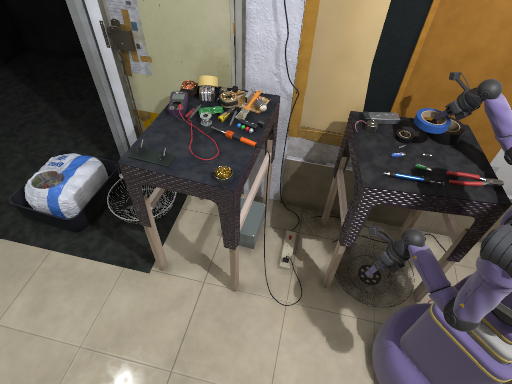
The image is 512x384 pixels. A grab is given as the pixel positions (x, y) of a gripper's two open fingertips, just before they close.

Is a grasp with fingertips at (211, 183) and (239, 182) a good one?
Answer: No

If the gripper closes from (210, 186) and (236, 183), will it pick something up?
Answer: No

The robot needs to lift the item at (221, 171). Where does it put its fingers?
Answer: [[210, 177], [236, 176]]

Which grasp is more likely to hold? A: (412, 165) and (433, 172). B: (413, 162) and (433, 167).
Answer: A

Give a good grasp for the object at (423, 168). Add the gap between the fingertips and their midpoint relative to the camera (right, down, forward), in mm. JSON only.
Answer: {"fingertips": [[409, 165], [436, 172]], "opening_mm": 89, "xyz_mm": [562, -77, 1148]}

